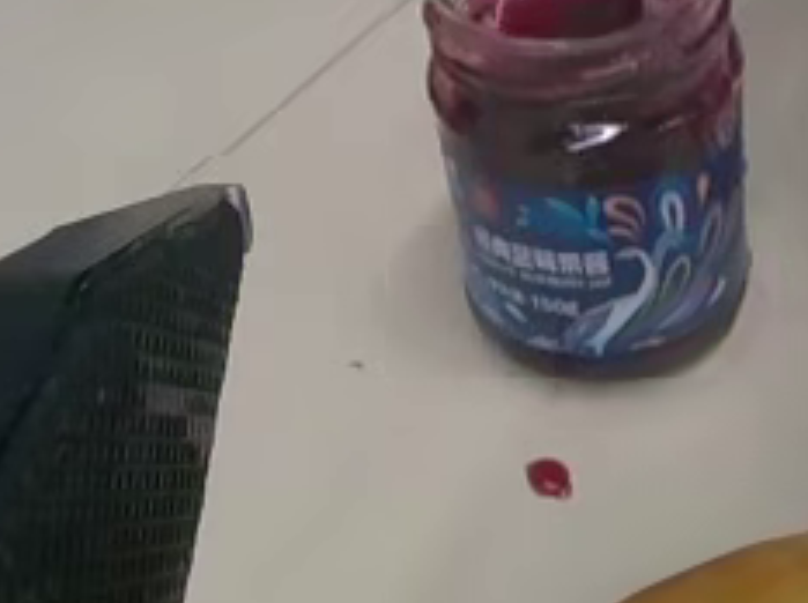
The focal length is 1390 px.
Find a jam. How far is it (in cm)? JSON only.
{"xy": [594, 150], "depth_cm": 22.9}
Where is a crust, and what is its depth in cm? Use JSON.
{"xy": [802, 601], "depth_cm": 20.8}
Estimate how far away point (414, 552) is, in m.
0.24
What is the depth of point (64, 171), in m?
0.33
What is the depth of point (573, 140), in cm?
22.8
